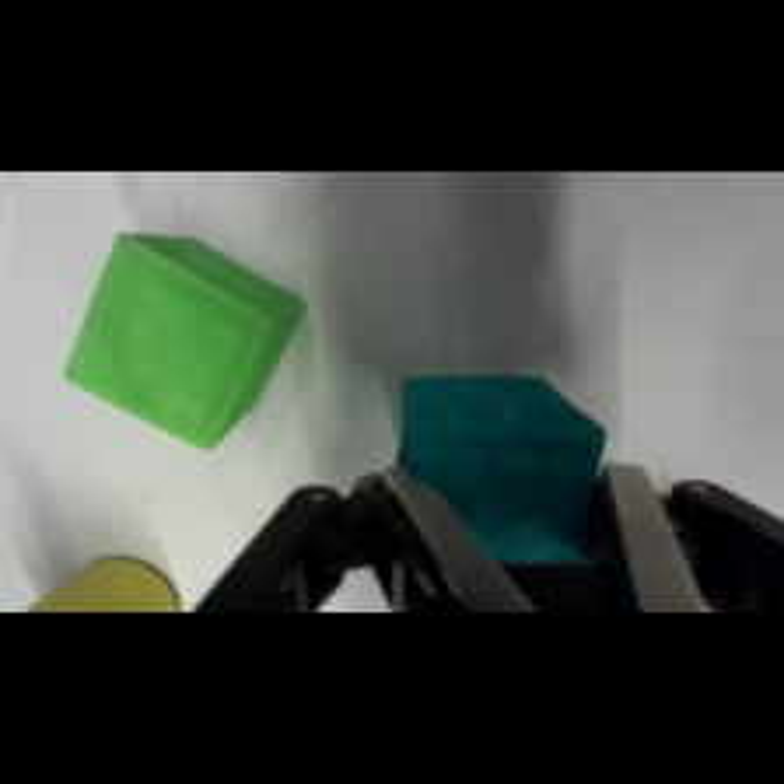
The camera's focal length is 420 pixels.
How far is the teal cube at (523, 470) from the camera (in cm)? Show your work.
Real size ≈ 4.8 cm
Endpoints: (414, 470), (596, 470)
Size in pixels = 596 − 414 = 182 px
Depth = focal length × real size ÷ size in pixels = 420 × 4.8 ÷ 182 = 11.1 cm
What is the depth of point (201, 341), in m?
0.140
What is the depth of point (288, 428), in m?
0.204
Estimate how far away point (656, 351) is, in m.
0.189
